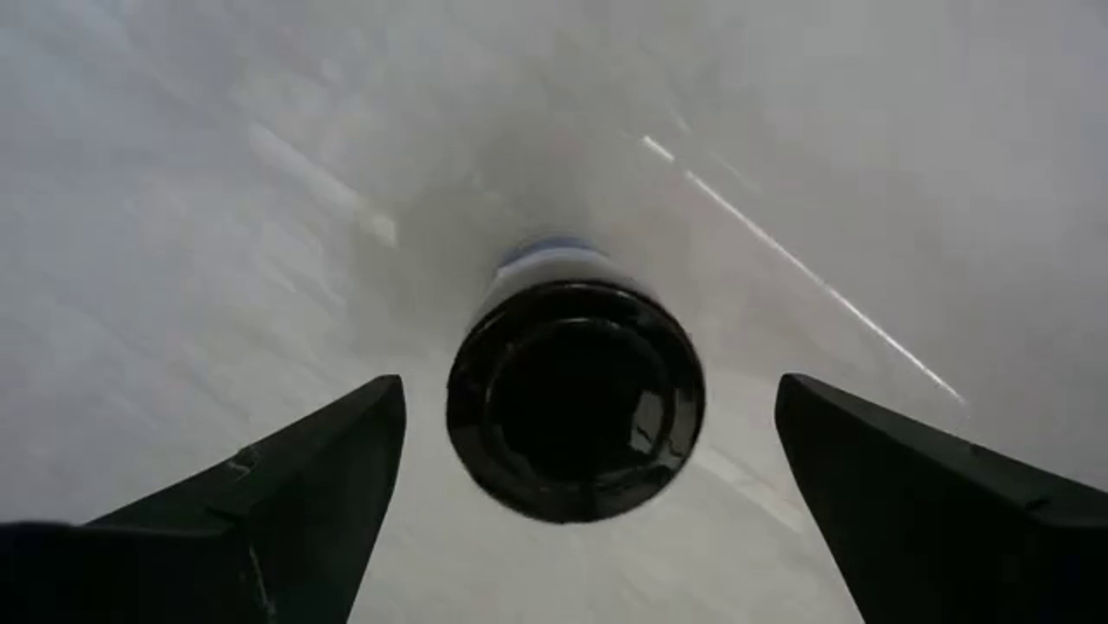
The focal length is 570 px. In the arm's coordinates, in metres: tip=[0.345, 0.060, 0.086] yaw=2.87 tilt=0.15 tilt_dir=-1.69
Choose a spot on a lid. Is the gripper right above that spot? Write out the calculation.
Lid: at (575, 399)
Going straight down, the gripper lands at: (602, 408)
Error right in the image ~ -0.005 m
Error up in the image ~ 0.007 m
Image right, in the arm's axes = (cos(yaw), sin(yaw)) = (cos(2.87), sin(2.87)) = (-0.963, 0.268)
Image up, in the arm's axes = (-sin(yaw), cos(yaw)) = (-0.268, -0.963)
Move = error right * image right + error up * image up = -0.005 * (-0.963, 0.268) + 0.007 * (-0.268, -0.963) = (0.003, -0.008) m
Goal = tip + move = (0.345, 0.060) + (0.003, -0.008) = (0.348, 0.052) m
Length of the move = sqrt(0.003**2 + (-0.008)**2) = 0.009 m
Lined up (within 0.02 m)? 0.009 < 0.02, so yes
